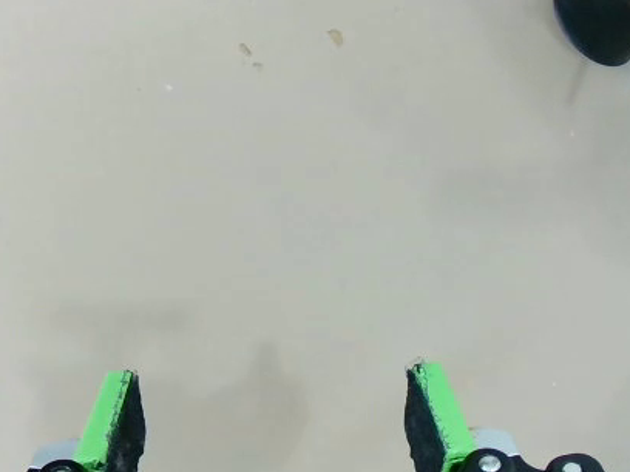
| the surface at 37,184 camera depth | 314 mm |
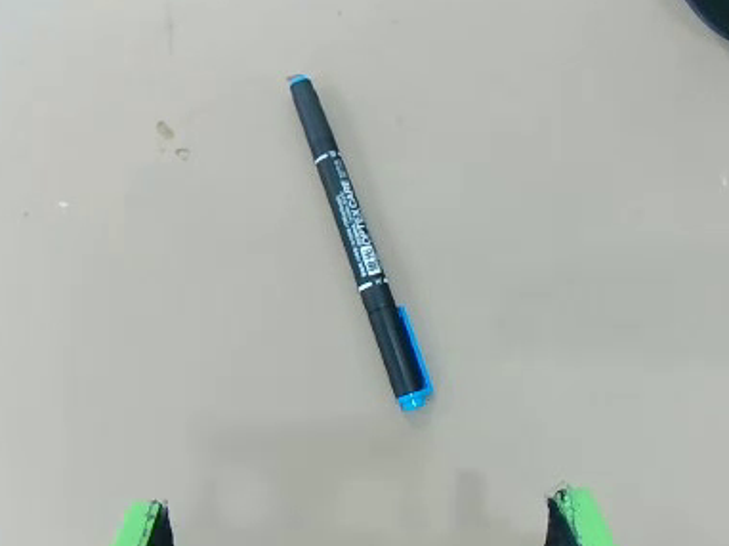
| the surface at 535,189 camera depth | 253 mm |
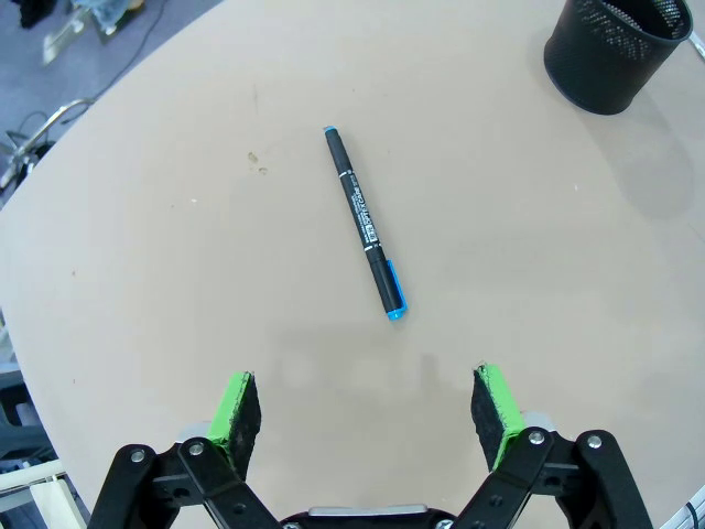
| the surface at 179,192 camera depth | 279 mm |
